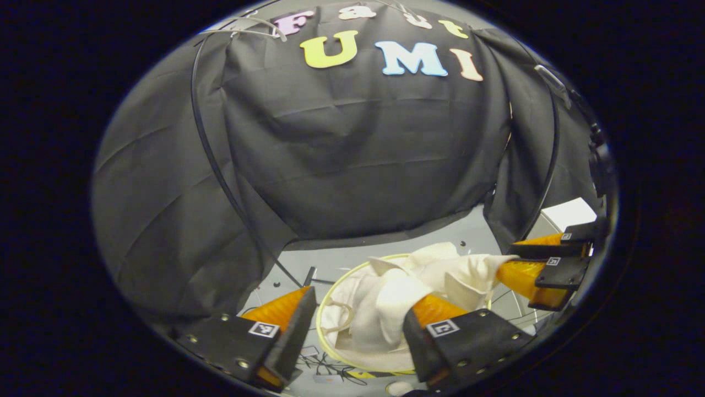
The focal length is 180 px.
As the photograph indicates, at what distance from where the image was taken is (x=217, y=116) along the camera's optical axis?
1.946 feet

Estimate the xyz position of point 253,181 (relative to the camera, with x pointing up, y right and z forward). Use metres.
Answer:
(0.113, -0.532, 0.853)

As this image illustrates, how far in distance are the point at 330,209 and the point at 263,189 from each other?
15.80 inches

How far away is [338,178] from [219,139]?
25.99 inches

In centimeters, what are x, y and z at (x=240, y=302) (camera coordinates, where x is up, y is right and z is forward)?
(-70.1, -66.1, 72.9)

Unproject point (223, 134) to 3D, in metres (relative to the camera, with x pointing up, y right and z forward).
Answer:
(0.371, -0.641, 0.655)

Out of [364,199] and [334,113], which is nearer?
[334,113]

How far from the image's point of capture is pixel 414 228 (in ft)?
3.738

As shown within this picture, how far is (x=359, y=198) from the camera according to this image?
95.1cm

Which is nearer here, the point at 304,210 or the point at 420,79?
the point at 420,79

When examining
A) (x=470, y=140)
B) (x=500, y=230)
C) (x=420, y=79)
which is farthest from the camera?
(x=500, y=230)

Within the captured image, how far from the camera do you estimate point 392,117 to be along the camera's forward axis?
69.3 centimetres

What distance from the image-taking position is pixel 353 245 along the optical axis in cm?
112.9

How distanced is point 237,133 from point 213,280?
865 mm

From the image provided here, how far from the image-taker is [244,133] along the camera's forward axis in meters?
0.698

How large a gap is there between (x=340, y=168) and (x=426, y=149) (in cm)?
43.3

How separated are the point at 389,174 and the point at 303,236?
75.0cm

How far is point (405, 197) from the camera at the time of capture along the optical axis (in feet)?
3.093

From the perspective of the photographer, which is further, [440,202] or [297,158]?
[440,202]

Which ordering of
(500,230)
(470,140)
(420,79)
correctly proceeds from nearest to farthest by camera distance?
(420,79) < (470,140) < (500,230)

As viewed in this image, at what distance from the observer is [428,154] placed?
0.785 metres

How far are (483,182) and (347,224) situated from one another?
966 millimetres

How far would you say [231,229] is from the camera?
73.5cm
